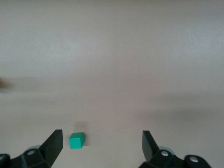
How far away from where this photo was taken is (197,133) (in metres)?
0.578

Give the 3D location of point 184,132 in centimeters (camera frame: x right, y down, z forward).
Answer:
(30.8, 20.5, 58.0)

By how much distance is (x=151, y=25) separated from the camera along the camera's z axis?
0.525 meters

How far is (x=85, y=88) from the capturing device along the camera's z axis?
576mm

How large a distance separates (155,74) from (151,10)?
24.7 cm

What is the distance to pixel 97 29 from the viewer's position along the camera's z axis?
1.766 feet

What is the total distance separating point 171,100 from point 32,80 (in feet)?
1.971

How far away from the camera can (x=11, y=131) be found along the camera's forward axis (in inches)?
24.57

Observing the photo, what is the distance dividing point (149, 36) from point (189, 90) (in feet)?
0.905

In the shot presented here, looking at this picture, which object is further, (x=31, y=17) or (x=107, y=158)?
(x=107, y=158)

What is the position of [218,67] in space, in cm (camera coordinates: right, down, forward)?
(42.2, -6.7, 53.4)

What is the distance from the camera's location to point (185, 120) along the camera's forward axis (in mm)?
572

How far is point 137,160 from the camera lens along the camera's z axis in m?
0.611

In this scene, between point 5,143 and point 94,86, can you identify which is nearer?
point 94,86

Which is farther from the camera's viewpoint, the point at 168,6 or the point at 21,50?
the point at 21,50

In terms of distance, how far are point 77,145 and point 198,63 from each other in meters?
0.593

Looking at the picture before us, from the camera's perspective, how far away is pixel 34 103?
1.962 ft
